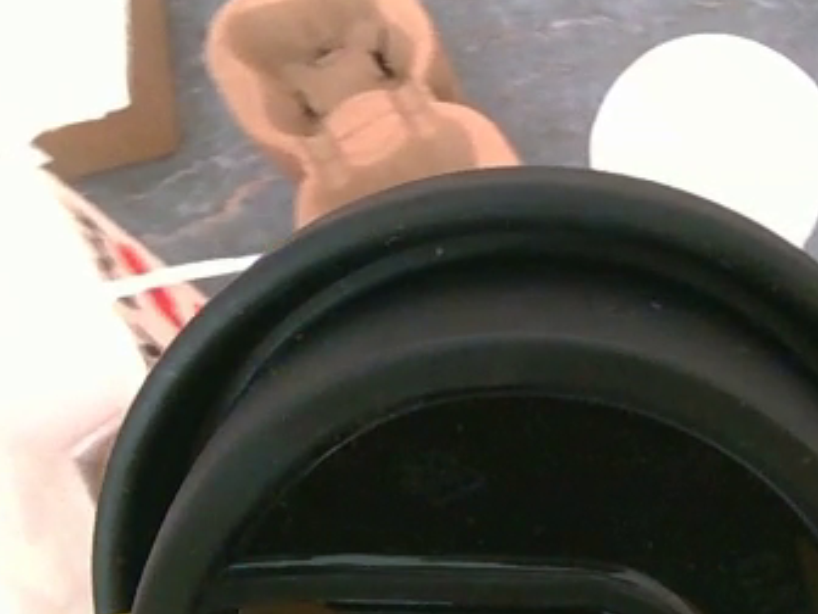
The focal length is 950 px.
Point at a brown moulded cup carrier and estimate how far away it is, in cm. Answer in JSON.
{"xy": [327, 62], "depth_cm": 50.7}
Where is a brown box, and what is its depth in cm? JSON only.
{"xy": [139, 132], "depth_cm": 54.9}
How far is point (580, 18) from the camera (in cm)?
57.6
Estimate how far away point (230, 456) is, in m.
0.077
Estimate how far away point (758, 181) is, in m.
0.350
